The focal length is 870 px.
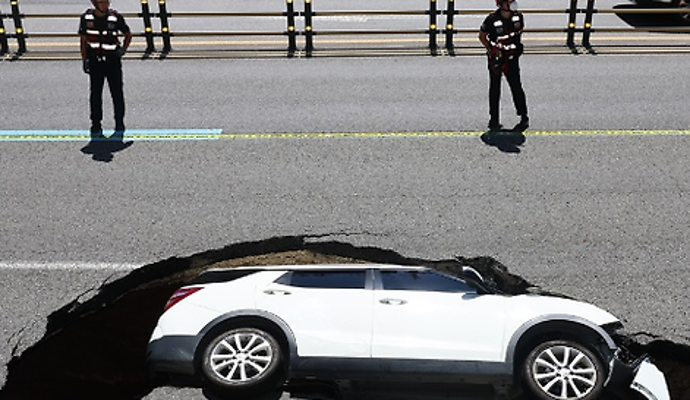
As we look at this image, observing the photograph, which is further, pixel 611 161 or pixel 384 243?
pixel 611 161

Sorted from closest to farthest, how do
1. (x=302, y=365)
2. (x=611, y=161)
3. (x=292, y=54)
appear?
(x=302, y=365)
(x=611, y=161)
(x=292, y=54)

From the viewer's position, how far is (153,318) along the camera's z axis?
7.72m

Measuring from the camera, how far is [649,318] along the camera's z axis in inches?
295

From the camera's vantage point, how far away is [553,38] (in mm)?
17459

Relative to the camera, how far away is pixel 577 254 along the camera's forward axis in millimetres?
8659

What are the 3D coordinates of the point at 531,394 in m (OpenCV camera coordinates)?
(1.35, 1.42, 6.20)

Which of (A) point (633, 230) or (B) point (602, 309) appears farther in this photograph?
(A) point (633, 230)

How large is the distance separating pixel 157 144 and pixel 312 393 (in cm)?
627

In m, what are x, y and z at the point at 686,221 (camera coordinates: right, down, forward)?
(3.73, 0.24, 9.28)

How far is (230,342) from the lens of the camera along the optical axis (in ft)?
21.5

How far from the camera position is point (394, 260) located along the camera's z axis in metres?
8.58

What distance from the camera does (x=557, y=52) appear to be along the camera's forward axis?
1640 cm

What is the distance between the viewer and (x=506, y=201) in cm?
989

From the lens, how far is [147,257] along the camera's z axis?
8.72 metres

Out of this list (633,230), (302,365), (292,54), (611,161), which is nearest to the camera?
(302,365)

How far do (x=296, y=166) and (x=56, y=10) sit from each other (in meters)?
10.9

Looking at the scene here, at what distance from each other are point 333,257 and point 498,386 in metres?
2.76

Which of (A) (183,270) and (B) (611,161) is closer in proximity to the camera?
(A) (183,270)

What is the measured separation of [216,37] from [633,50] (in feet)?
27.1

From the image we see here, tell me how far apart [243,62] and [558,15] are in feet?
23.9

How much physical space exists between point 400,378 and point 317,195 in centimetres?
403

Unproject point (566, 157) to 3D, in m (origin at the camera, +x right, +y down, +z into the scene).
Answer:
(2.89, -0.56, 11.21)
